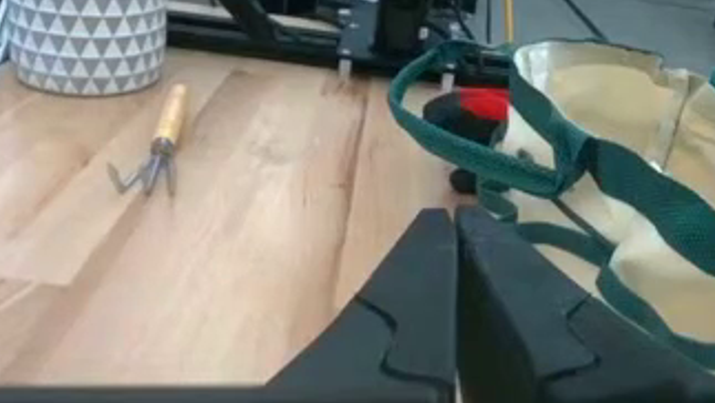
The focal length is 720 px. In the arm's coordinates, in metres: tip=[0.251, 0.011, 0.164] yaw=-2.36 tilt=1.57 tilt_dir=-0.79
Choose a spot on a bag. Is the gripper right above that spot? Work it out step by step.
Bag: pixel (711, 213)
Going straight down, the gripper lands: below the image
Offset right in the image ~ 0.096 m
Offset up in the image ~ 0.101 m
Image right, in the arm's axes = (cos(yaw), sin(yaw)) = (cos(-2.36), sin(-2.36)) = (-0.710, -0.704)
Image up, in the arm's axes = (-sin(yaw), cos(yaw)) = (0.704, -0.710)
Move = offset right * image right + offset up * image up = 0.096 * (-0.710, -0.704) + 0.101 * (0.704, -0.710) = (0.003, -0.139) m
Goal = tip + move = (0.251, 0.011) + (0.003, -0.139) = (0.254, -0.128) m
Length of the move = sqrt(0.003**2 + (-0.139)**2) = 0.139 m
Lined up (within 0.02 m)? 0.139 >= 0.02, so no
